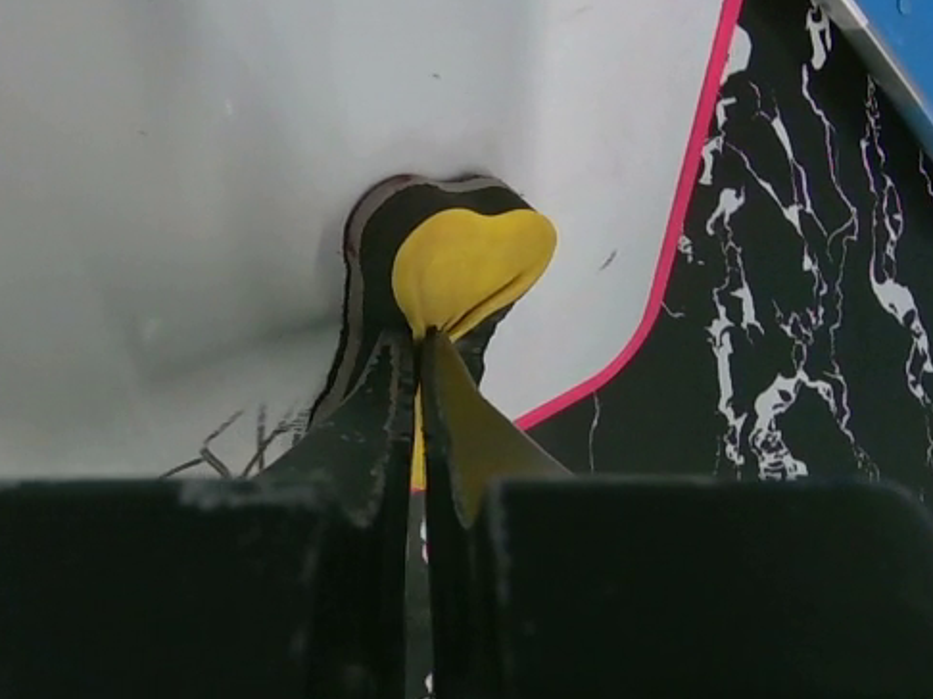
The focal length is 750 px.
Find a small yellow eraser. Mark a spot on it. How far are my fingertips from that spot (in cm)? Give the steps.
Where the fingertips would meet: pixel (419, 352), depth ~ 14.9 cm
Small yellow eraser: pixel (469, 265), depth ~ 14.0 cm
Forward = object depth - fingertip depth = 14.0 - 14.9 = -0.9 cm
Right of the fingertips ~ 0.9 cm
Down from the fingertips ~ -1.7 cm
Total distance = sqrt(forward**2 + right**2 + down**2) = sqrt((-0.9)**2 + 0.9**2 + (-1.7)**2) = 2.1 cm
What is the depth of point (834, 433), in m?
0.303
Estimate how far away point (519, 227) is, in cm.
14.4
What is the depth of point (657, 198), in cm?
20.1
